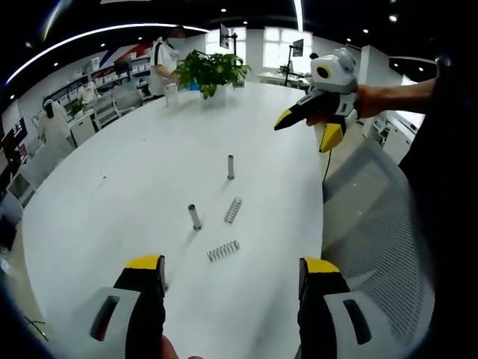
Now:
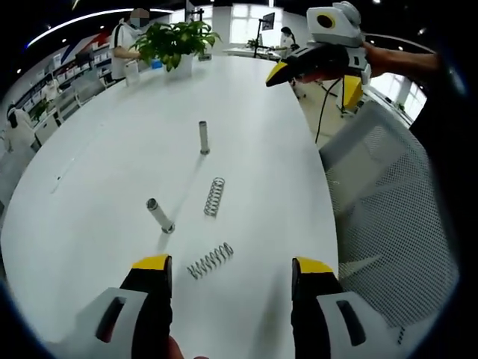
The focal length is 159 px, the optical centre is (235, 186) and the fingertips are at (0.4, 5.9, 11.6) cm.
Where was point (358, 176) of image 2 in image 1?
[352, 206]
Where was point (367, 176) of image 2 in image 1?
[361, 207]
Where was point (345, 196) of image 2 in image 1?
[340, 223]
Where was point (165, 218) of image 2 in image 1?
[197, 219]
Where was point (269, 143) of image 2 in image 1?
[281, 174]
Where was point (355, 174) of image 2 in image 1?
[349, 204]
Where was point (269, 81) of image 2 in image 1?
[277, 126]
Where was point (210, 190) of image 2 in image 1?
[230, 205]
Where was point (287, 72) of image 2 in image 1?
[292, 118]
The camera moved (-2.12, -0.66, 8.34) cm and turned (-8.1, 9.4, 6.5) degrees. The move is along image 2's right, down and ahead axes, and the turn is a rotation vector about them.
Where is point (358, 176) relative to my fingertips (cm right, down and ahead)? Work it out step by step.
In image 1: (352, 206)
Lens distortion: large, but it has little effect on this depth
With the camera's turn undone = (352, 206) rotated by (8.1, -9.4, -6.5) degrees = (316, 172)
Shift in x = 316 - 358 = -42 px
Pixels from centre = 316 - 235 = 81 px
Depth = (focal length * move right - pixels from centre * move ahead) / shift = (159 * (-2.12) - 81 * 8.34) / (-42) = (-337.08 - 675.54) / (-42) = -1012.62 / (-42) = 24.1 cm
Right of the camera: about 24.1 cm
Down from the camera: about -1.9 cm
Offset = (right, down, depth) - fingertips = (24.1, -1.9, 24.1) - (0.4, 5.9, 11.6) = (23.7, -7.8, 12.5) cm
Between the fingers? no
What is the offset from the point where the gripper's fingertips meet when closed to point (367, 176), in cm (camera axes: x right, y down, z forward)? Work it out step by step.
In image 1: (361, 207)
Lens distortion: too large to triangulate
Estimated depth: about 21.4 cm
Right of the camera: about 24.3 cm
Down from the camera: about -1.8 cm
Offset = (right, down, depth) - fingertips = (24.3, -1.8, 21.4) - (0.4, 5.9, 11.6) = (23.9, -7.7, 9.8) cm
Between the fingers? no
